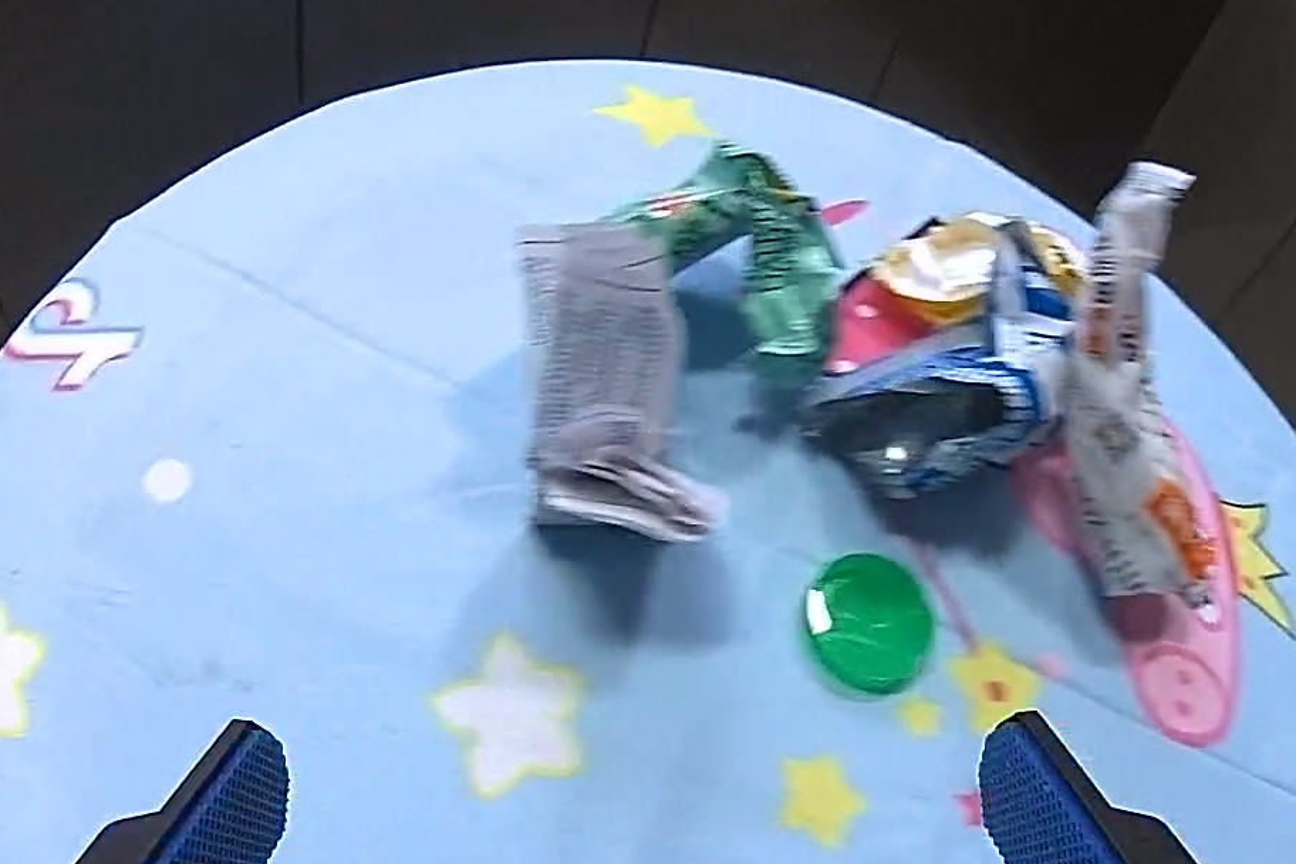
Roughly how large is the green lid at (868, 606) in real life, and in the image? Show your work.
Physical size: about 4.0 cm
Edge pixels: (868, 553), (868, 698)
Size in pixels = 698 - 553 = 145 px
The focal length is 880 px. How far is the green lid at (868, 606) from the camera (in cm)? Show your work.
Depth = focal length * physical size / size in pixels = 880 * 4.0 / 145 = 24.3 cm
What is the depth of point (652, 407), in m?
0.209
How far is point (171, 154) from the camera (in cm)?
65.4
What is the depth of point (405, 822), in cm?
17.9
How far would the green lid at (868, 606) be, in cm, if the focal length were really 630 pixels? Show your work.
Depth = focal length * physical size / size in pixels = 630 * 4.0 / 145 = 17.4 cm
